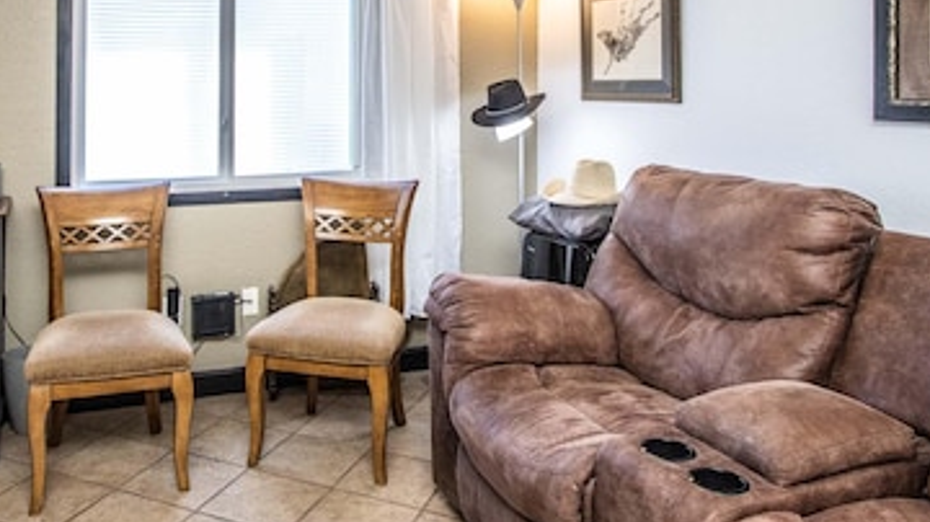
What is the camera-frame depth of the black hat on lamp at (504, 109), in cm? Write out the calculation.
Opposite edges: (517, 79), (486, 129)
Physical size across the view ≈ 26.0 cm
Size in pixels = √((517 - 486)² + (129 - 79)²) = 59 px
Focal length ≈ 870 px
Distance from the camera = focal length × physical size / size in pixels = 870 × 26.0 / 59 = 383.4 cm
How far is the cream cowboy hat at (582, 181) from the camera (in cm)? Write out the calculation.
Opposite edges: (542, 192), (618, 187)
Physical size across the view ≈ 29.5 cm
Size in pixels = √((618 - 542)² + (192 - 187)²) = 76 px
Distance from the camera = focal length × physical size / size in pixels = 870 × 29.5 / 76 = 337.7 cm
